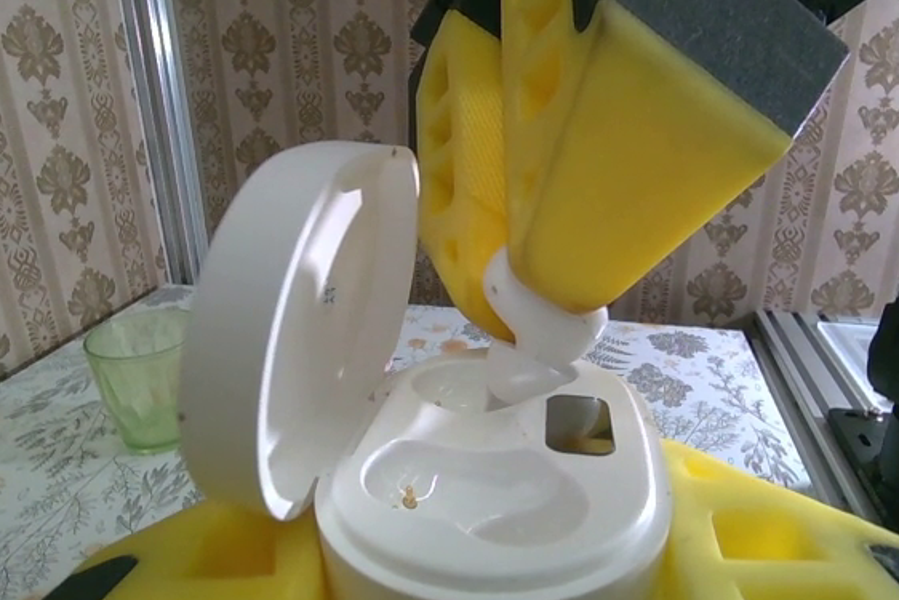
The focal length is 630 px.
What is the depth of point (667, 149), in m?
0.081
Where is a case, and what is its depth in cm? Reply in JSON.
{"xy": [499, 495], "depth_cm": 7.5}
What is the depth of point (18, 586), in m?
0.367
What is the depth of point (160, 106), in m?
0.747
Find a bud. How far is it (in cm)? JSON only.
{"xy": [535, 322], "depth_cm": 8.9}
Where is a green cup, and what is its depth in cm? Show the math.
Position in the image: (133, 373)
Opposite edges: (126, 444), (138, 308)
Apparent size = √((138 − 126)² + (444 − 308)²) = 137 px
True size ≈ 10.6 cm
Distance = focal length × true size / apparent size = 630 × 10.6 / 137 = 48.7 cm
